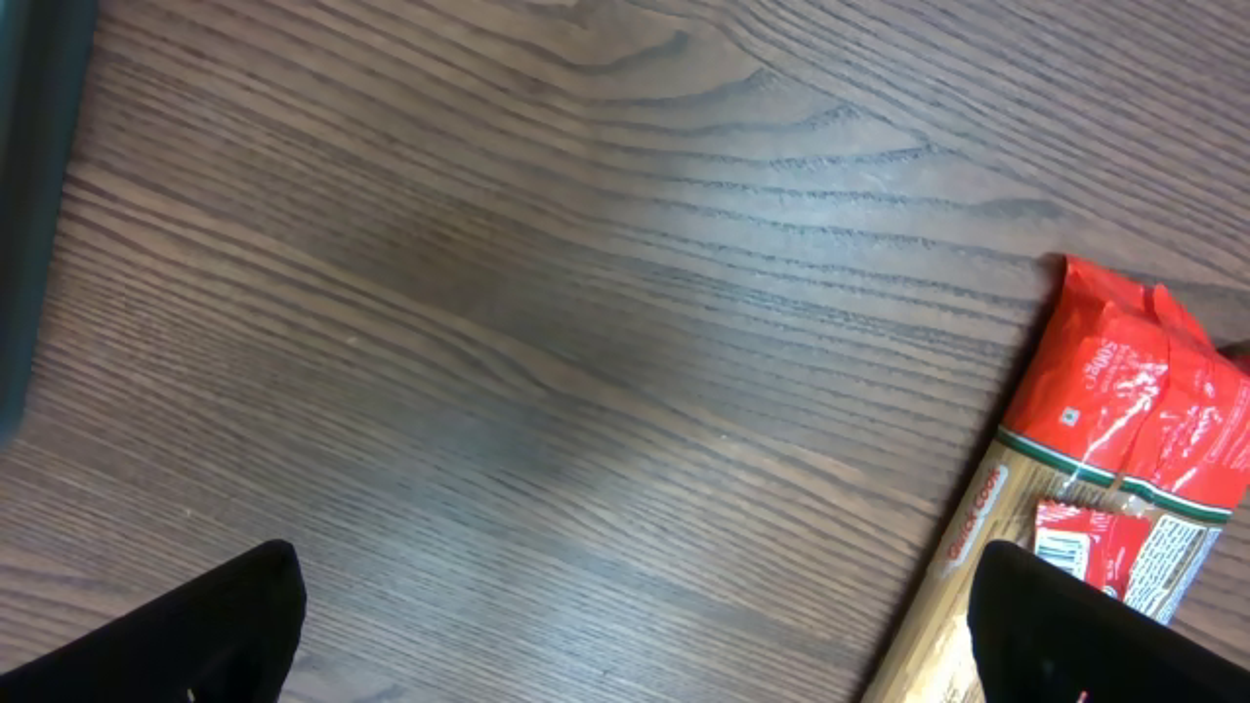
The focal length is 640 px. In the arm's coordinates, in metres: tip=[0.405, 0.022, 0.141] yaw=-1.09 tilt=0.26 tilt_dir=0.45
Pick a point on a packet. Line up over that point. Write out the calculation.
Packet: pixel (1122, 440)
Going straight down, the gripper lands at: (622, 367)
Gap right in the picture ≈ 0.167 m
Gap up in the picture ≈ -0.016 m
Picture right, in the arm's axes = (cos(yaw), sin(yaw)) = (cos(-1.09), sin(-1.09)) = (0.462, -0.887)
Picture up, in the arm's axes = (-sin(yaw), cos(yaw)) = (0.887, 0.462)
Move = gap right · picture right + gap up · picture up = 0.167 · (0.462, -0.887) + (-0.016) · (0.887, 0.462) = (0.063, -0.156) m
New position = tip + move = (0.405, 0.022) + (0.063, -0.156) = (0.468, -0.134) m
Distance to move = √(0.063² + (-0.156)²) = 0.168 m
Lined up already (within 0.02 m)? 0.168 ≥ 0.02, so no
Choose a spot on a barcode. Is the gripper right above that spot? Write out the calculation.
Barcode: pixel (1061, 547)
Going straight down, the gripper lands at: (622, 367)
Gap right in the picture ≈ 0.150 m
Gap up in the picture ≈ -0.054 m
Picture right, in the arm's axes = (cos(yaw), sin(yaw)) = (cos(-1.09), sin(-1.09)) = (0.462, -0.887)
Picture up, in the arm's axes = (-sin(yaw), cos(yaw)) = (0.887, 0.462)
Move = gap right · picture right + gap up · picture up = 0.150 · (0.462, -0.887) + (-0.054) · (0.887, 0.462) = (0.021, -0.158) m
New position = tip + move = (0.405, 0.022) + (0.021, -0.158) = (0.426, -0.136) m
Distance to move = √(0.021² + (-0.158)²) = 0.159 m
Lined up (within 0.02 m)? 0.159 ≥ 0.02, so no
